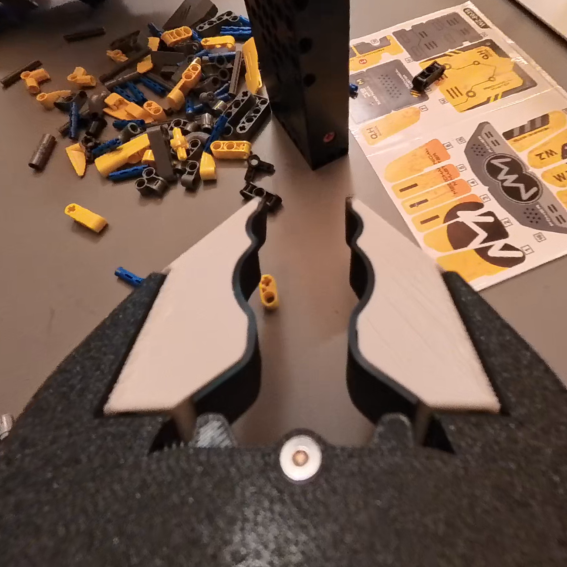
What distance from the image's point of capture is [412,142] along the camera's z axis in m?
0.19

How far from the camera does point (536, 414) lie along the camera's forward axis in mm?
62

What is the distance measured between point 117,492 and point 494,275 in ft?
0.54

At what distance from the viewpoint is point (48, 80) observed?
0.834ft

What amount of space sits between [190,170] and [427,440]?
183 mm

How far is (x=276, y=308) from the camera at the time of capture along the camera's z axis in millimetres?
171

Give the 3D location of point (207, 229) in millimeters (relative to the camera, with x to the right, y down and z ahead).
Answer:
(-41, -31, 192)

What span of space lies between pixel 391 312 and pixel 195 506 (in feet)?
0.17

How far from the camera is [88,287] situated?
0.19 m

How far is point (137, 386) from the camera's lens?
7.2cm

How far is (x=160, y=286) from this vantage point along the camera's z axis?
0.306 ft

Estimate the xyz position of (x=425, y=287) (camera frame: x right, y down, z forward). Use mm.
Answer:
(36, 0, 88)

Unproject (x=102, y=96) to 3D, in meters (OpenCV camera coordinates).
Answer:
(-0.120, -0.127, 0.230)

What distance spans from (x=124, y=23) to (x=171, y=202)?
0.613ft

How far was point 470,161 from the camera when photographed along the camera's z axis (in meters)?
0.18

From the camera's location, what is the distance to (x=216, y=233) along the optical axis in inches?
4.40

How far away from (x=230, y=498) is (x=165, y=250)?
0.16 metres
